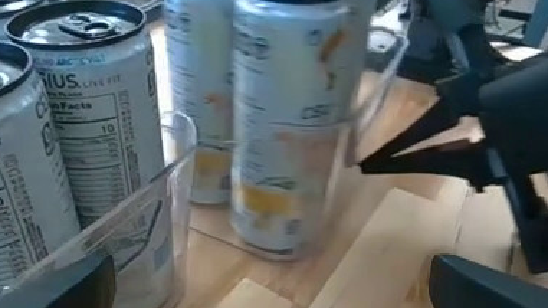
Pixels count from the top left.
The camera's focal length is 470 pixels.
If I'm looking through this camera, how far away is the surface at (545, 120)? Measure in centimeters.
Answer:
About 22.2 centimeters
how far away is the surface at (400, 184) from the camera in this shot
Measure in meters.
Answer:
About 0.371 meters
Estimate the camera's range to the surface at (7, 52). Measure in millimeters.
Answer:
About 154 millimeters
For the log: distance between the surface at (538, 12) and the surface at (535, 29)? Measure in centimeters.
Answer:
About 4.8 centimeters
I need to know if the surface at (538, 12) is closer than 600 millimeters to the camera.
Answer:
Nope
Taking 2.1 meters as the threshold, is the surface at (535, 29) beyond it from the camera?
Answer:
Nope
